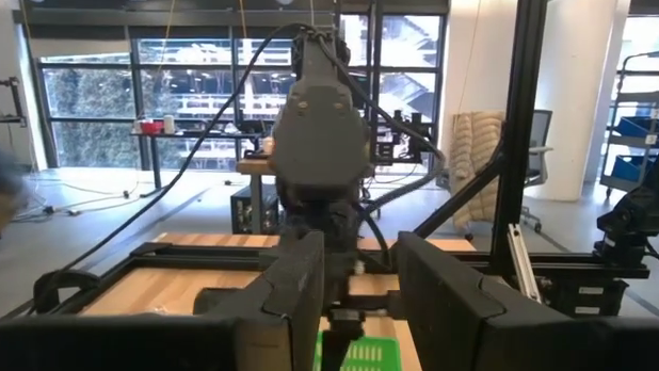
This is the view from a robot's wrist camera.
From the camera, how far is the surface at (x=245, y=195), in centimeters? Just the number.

255.2

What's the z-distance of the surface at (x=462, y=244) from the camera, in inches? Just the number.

32.0

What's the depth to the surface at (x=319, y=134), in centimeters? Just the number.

22.1

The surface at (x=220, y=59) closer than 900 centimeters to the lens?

yes

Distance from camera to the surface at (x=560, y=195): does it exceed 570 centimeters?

no

